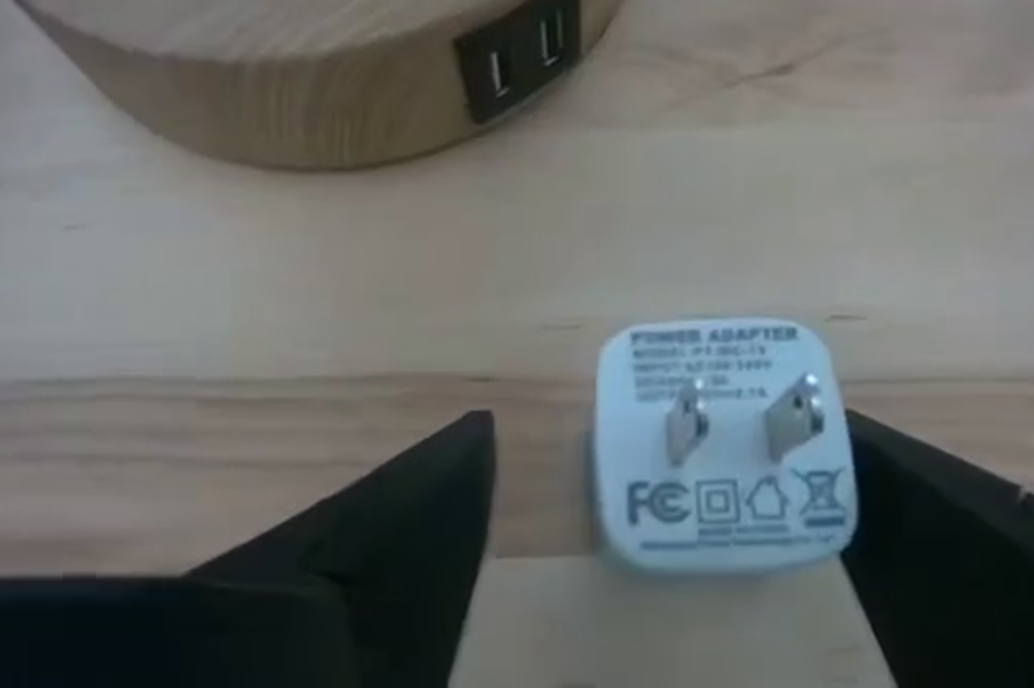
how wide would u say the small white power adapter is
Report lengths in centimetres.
approx. 3.3 cm
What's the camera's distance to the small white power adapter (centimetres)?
approx. 8.6 cm
